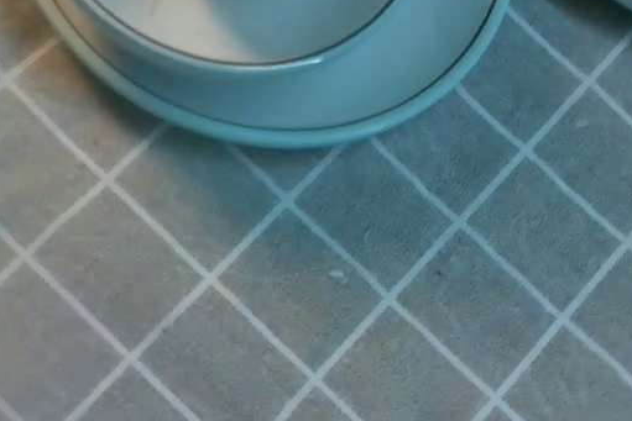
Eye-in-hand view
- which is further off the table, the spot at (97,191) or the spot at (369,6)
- the spot at (369,6)
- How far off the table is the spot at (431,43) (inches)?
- 0.7 inches
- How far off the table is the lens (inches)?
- 14.2 inches
